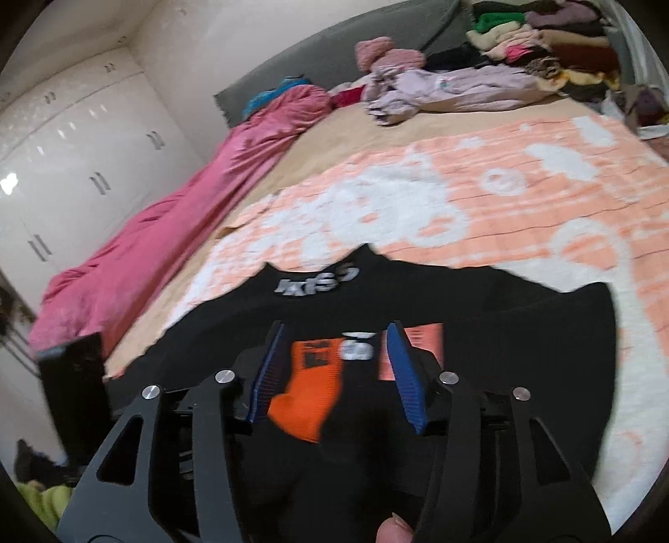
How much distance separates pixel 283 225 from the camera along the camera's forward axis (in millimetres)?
463

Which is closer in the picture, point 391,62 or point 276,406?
point 276,406

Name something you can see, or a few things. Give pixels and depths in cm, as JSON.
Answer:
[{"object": "pink quilt", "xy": [167, 234], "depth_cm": 63.2}, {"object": "cuff", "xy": [310, 393], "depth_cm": 18.4}]

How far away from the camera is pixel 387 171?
0.419 metres

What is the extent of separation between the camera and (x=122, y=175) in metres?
1.647

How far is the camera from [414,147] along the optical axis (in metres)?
0.453

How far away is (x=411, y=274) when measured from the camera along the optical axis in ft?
0.742

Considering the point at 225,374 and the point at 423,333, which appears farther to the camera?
the point at 423,333

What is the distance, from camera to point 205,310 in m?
0.335

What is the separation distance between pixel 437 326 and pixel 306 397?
0.115 meters

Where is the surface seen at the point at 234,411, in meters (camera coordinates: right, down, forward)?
(-0.030, 0.043, 0.064)

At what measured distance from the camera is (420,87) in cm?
63.7

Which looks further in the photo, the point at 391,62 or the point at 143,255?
the point at 391,62

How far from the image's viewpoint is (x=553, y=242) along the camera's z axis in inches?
7.18

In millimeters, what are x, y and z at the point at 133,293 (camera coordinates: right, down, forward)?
(-544, 75, 541)

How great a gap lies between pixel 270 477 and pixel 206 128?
293.8 cm

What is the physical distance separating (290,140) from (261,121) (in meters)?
0.219

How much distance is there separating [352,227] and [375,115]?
0.558 m
